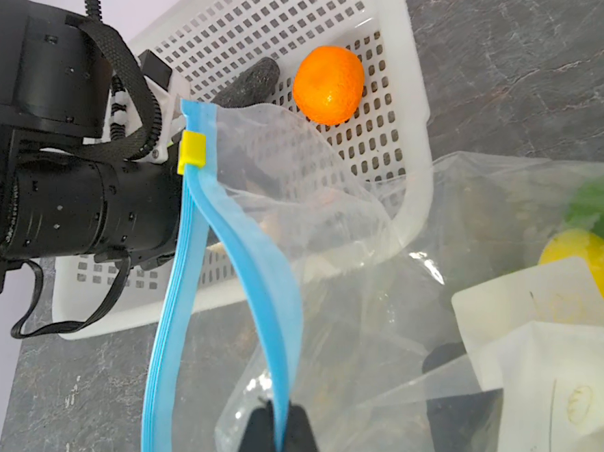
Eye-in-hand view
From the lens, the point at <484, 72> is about 33 centimeters away.
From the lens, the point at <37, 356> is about 60 centimeters away.
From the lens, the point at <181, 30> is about 42 centimeters away.
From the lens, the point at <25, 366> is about 62 centimeters away.
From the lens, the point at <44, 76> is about 20 centimeters away.
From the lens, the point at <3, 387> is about 66 centimeters away.
